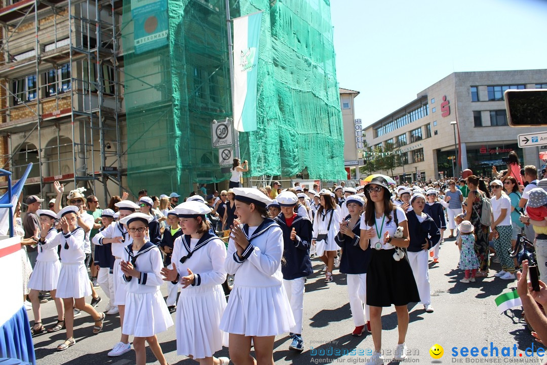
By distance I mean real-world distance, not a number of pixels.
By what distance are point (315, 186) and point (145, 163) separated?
283 inches

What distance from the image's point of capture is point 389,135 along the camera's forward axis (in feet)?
258

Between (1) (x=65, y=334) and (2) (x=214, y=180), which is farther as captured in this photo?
(2) (x=214, y=180)

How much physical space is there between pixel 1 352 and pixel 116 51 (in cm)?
1683

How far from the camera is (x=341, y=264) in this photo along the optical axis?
5.55 m

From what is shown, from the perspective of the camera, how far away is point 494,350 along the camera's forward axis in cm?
449

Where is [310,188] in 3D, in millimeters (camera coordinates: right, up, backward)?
(1516, -261, -16547)

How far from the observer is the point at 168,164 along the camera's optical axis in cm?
1587

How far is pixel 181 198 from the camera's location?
15.9m

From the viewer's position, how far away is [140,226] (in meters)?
4.34

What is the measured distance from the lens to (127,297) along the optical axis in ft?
13.9

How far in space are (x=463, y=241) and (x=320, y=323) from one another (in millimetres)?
3660

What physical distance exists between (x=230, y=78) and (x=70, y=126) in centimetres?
768

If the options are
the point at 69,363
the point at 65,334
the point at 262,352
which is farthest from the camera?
the point at 65,334

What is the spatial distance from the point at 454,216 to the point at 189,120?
34.6 feet

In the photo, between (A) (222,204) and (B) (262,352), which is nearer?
(B) (262,352)

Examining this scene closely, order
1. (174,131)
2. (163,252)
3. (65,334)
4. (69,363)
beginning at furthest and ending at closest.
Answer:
(174,131) → (163,252) → (65,334) → (69,363)

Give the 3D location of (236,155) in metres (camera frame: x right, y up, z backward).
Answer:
(-1.38, 1.02, -15.03)

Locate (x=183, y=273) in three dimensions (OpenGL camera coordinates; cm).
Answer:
(-87, -88, -388)

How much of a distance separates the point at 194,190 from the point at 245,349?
1331 centimetres

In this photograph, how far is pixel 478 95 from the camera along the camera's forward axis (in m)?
53.2

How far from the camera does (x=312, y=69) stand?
24625mm
